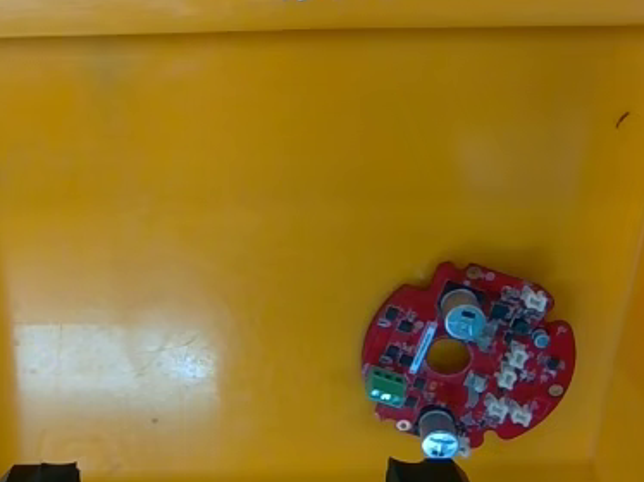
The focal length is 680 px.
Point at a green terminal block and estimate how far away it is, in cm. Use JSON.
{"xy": [379, 384], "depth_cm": 30.0}
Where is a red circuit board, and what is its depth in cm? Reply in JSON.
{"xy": [520, 365], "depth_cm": 29.2}
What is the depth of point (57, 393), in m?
0.315
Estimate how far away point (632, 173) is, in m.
0.278
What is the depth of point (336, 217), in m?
0.283
